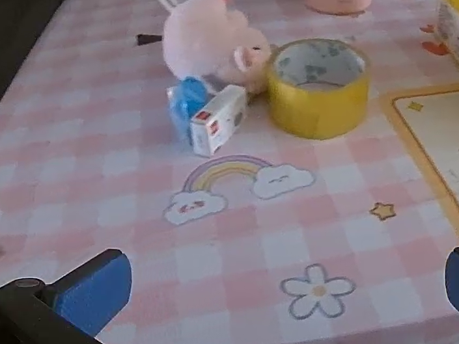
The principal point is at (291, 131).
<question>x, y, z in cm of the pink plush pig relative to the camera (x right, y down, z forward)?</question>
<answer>[-6.6, -7.8, 38.8]</answer>
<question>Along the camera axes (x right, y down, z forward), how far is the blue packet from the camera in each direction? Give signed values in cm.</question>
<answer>[-8.0, -3.0, 35.6]</answer>
